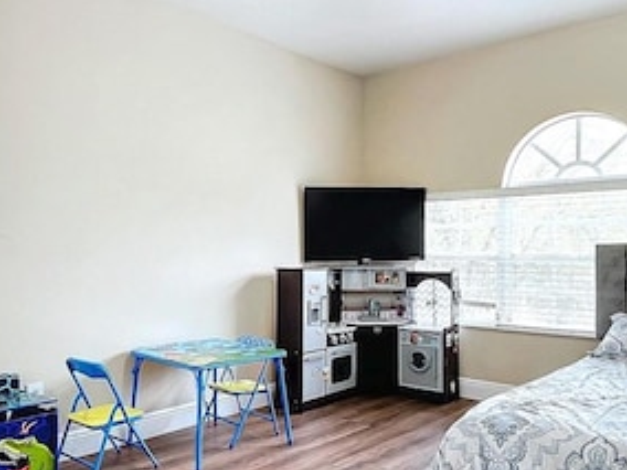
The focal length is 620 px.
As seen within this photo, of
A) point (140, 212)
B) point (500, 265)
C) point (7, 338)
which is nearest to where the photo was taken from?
point (7, 338)

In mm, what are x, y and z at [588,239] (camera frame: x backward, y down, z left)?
(-4549, 37, -1964)

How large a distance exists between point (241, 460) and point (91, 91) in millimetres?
2361

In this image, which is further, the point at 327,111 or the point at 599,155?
the point at 327,111

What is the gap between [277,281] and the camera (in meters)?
4.89

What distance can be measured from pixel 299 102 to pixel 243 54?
2.21 ft

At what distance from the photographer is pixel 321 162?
5.39 m

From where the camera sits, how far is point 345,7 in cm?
420

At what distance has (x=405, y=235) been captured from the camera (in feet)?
17.1

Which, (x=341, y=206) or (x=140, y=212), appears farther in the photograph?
(x=341, y=206)

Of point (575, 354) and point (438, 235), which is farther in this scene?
point (438, 235)

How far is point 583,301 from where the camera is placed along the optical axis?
4.56 meters

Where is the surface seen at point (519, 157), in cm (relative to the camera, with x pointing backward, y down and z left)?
(-490, -59, -159)

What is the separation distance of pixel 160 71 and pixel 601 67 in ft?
10.0

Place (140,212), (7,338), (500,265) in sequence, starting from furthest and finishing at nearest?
(500,265) > (140,212) > (7,338)

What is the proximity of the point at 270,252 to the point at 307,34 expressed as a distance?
168cm

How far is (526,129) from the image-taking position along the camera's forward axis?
4.80 metres

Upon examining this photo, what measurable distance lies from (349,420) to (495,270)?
1667 mm

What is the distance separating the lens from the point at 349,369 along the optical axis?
5.08m

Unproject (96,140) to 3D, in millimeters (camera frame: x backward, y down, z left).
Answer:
(-3739, -570, 1320)

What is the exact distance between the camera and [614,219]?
14.5 feet

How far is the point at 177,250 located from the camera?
13.8 feet

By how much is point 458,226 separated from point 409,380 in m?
1.33
